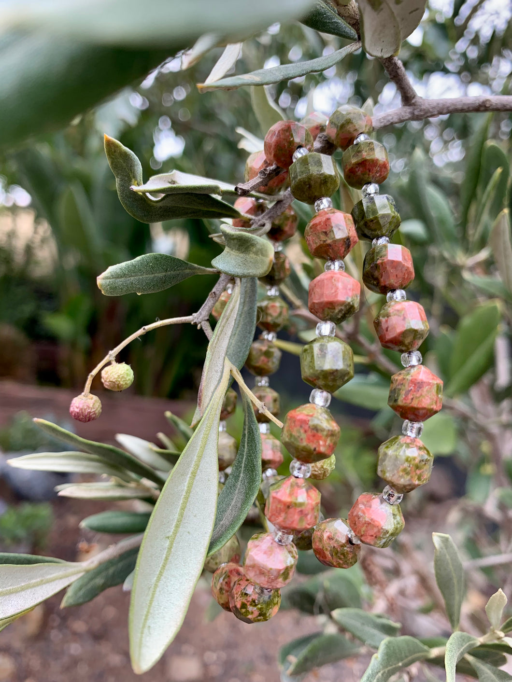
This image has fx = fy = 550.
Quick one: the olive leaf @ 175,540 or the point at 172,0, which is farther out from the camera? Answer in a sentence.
I think the olive leaf @ 175,540.
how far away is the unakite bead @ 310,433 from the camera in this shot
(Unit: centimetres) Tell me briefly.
Around 10.0 cm.
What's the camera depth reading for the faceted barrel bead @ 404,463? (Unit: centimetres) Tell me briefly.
Approximately 10.1 cm.
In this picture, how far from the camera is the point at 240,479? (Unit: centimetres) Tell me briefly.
About 10.8 cm.
